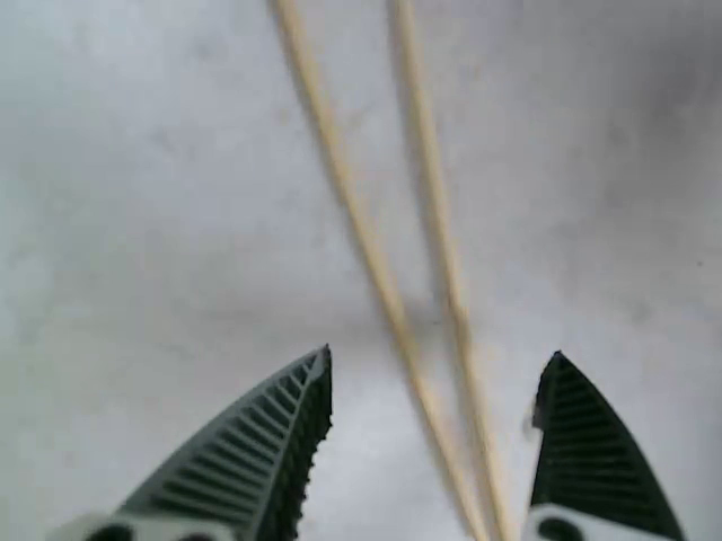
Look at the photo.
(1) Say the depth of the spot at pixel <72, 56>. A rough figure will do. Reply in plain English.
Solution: Depth: 15 centimeters.
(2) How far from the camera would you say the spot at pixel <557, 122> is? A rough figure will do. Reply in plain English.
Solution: It's about 14 centimeters away.
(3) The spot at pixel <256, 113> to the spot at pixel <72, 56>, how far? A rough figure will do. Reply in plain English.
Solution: It's about 6 centimeters.
